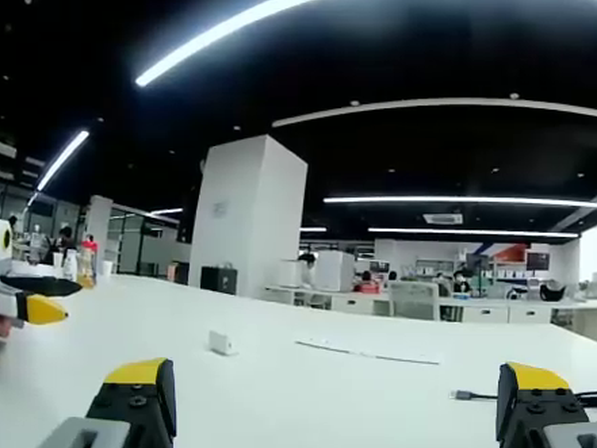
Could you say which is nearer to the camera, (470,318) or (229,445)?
(229,445)

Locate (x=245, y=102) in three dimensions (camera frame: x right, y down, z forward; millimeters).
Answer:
(-642, -1414, 3080)

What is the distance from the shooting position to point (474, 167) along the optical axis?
11.934 ft

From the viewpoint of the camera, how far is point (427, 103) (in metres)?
2.547

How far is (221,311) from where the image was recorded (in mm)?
878

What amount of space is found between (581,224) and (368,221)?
15.656ft

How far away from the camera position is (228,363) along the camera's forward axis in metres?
0.388

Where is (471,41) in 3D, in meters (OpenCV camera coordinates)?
(1.381, -1.597, 1.714)

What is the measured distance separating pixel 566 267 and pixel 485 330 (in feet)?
19.219

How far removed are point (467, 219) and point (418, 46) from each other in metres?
4.092

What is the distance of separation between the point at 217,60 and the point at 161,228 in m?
4.687

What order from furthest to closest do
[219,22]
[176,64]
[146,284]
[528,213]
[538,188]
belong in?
[528,213] → [538,188] → [176,64] → [219,22] → [146,284]

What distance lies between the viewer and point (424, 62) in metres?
2.142

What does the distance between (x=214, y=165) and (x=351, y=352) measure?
3.688 m

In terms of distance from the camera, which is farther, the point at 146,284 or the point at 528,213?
the point at 528,213

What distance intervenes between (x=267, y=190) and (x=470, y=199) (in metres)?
3.515

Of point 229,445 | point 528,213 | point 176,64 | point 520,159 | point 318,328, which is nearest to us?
point 229,445

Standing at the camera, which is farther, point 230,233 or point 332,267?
point 230,233

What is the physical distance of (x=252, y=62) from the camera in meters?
2.473

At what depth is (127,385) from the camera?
83mm

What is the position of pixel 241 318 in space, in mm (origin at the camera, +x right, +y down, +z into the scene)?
(-172, 274, 797)

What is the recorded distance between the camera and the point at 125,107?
308.5 cm

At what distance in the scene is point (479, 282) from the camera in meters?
4.711
